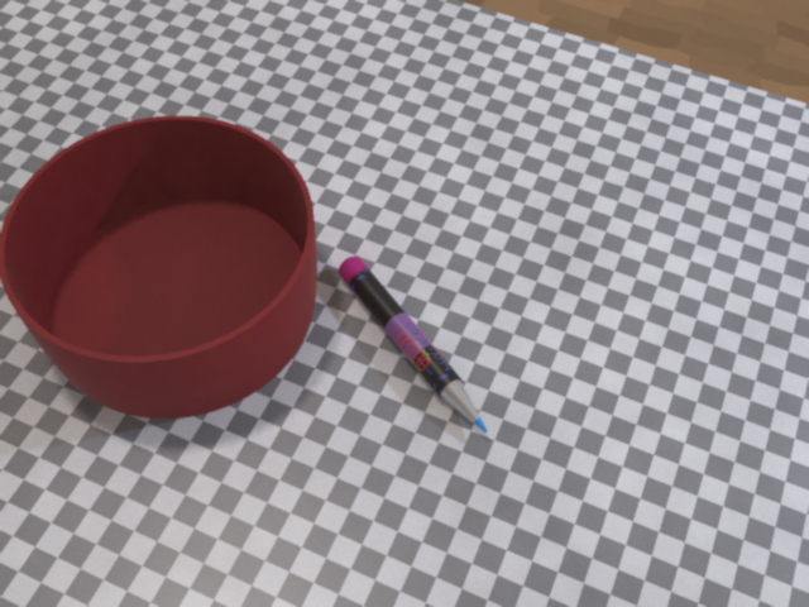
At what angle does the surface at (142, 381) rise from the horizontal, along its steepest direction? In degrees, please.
89 degrees.
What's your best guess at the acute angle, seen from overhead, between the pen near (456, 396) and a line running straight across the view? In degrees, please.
55 degrees.
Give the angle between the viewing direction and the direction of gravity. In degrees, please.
34 degrees.
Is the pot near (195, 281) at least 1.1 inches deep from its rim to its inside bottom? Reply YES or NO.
YES.
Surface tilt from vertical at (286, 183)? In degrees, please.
1 degree.
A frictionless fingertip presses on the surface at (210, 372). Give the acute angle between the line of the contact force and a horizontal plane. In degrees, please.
2 degrees.
